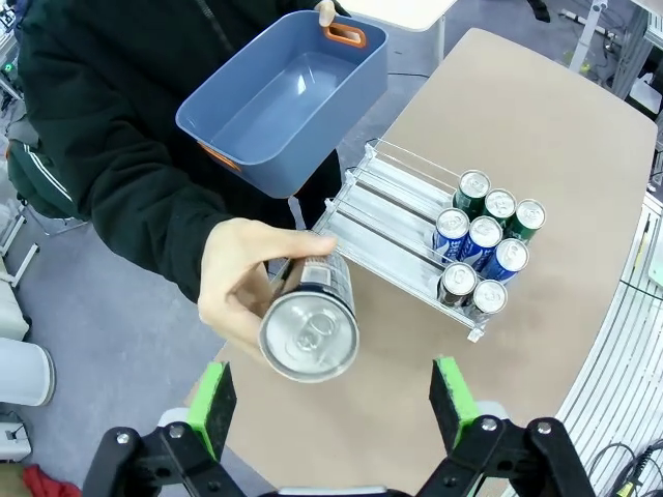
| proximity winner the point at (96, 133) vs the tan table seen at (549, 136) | the point at (96, 133) |
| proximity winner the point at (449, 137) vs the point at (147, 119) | the point at (147, 119) |
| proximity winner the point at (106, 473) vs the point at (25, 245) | the point at (106, 473) |
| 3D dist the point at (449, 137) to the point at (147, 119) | 60.0 cm |
